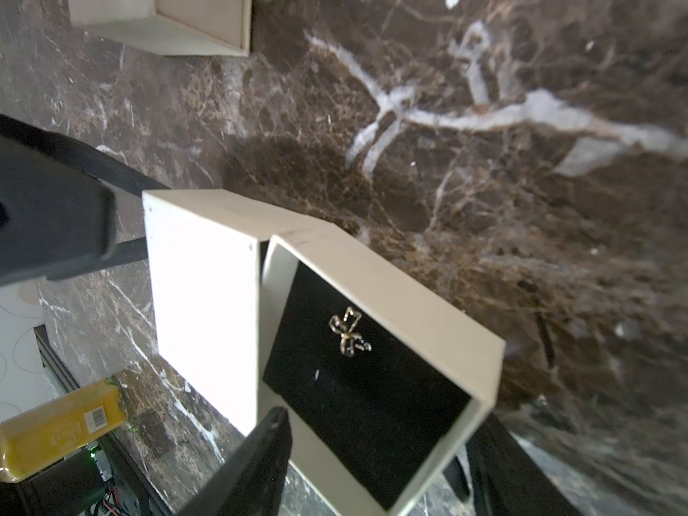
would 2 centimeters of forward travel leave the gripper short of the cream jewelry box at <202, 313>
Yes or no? Yes
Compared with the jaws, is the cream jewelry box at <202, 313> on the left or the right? Left
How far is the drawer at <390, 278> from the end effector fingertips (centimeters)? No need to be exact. 4 centimeters
